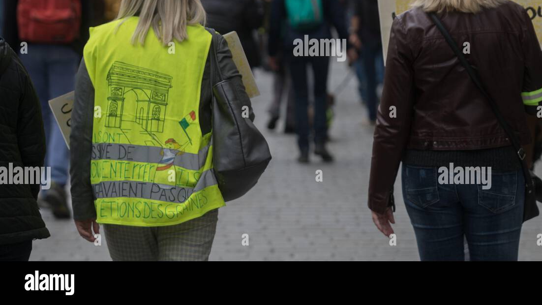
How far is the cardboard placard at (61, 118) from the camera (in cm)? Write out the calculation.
Opposite edges: (72, 91), (67, 146)
True size ≈ 22.6 cm
Apparent size = sqrt((72 - 67)^2 + (146 - 91)^2) = 55 px
Focal length ≈ 1050 px
Depth = focal length * true size / apparent size = 1050 * 22.6 / 55 = 431.5 cm
